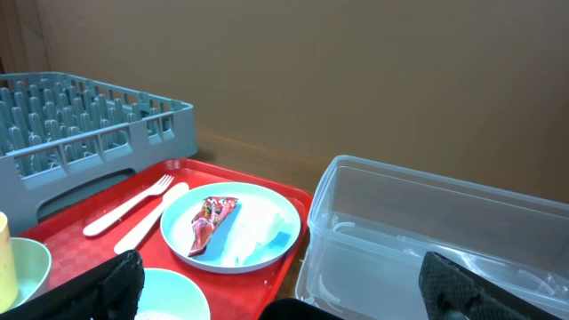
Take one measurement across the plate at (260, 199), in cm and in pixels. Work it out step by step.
True size ≈ 17.7 cm
Edge pixels: (161, 228), (300, 228)
Size in the image = 300 − 161 = 139 px
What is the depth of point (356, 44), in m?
0.533
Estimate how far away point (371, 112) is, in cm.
56.5
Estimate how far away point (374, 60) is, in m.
0.531
